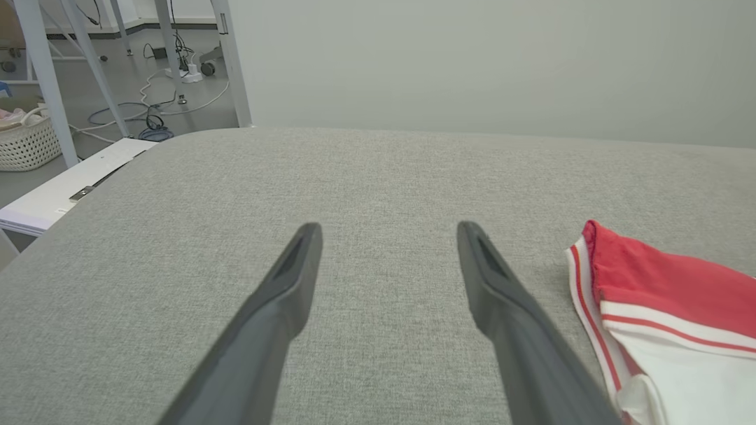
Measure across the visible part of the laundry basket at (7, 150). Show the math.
True size: about 12.9 cm
Endpoints: (0, 129), (15, 171)
Apparent size = sqrt((15 - 0)^2 + (171 - 129)^2) = 45 px
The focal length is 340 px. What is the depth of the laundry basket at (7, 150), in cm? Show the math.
Depth = focal length * true size / apparent size = 340 * 12.9 / 45 = 97.5 cm
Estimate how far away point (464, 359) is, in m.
0.201
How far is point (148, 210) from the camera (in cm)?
31.2
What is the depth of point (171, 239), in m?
0.278
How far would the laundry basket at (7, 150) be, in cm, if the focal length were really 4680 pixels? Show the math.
Depth = focal length * true size / apparent size = 4680 * 12.9 / 45 = 1341.6 cm
